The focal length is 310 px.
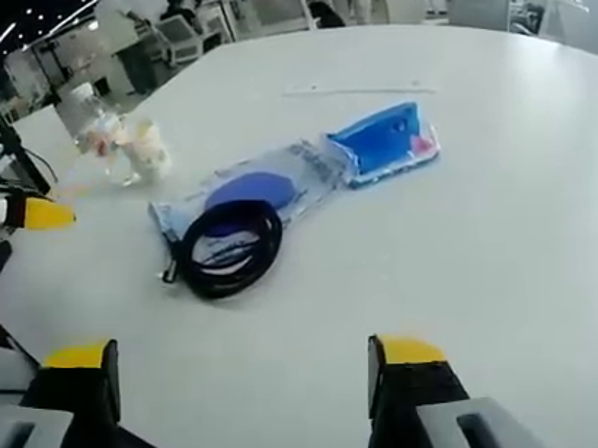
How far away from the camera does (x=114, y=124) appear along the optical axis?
1.217 ft

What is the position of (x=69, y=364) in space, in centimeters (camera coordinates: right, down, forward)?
(-7.2, 4.8, 7.2)

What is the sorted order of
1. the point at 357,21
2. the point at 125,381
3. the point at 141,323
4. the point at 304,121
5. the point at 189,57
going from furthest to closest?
the point at 189,57 > the point at 357,21 > the point at 304,121 > the point at 141,323 > the point at 125,381

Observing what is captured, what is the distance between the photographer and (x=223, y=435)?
0.18 m

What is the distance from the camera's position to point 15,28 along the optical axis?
2829mm

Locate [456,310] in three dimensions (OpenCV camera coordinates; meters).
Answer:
(0.127, 0.068, 0.216)

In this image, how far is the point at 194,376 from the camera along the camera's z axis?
212 millimetres

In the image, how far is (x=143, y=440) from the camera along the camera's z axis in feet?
0.56

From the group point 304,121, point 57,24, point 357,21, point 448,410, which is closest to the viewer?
point 448,410

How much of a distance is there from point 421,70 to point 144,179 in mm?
564

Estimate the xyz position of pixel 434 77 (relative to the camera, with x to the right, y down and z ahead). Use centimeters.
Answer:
(27.6, -27.4, 51.1)

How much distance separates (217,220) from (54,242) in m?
0.29

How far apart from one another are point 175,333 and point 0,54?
21.241 ft

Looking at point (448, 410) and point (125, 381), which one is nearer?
point (448, 410)

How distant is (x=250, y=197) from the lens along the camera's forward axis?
335 millimetres

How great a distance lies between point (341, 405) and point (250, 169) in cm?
27.9

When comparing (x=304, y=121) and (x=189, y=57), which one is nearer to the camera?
(x=304, y=121)

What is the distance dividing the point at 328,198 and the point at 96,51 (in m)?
5.49

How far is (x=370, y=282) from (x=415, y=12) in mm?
2994

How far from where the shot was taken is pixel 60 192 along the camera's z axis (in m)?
0.48

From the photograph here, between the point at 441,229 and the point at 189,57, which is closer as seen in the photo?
the point at 441,229

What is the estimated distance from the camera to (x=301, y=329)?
0.23 meters

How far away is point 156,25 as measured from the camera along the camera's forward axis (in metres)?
2.51
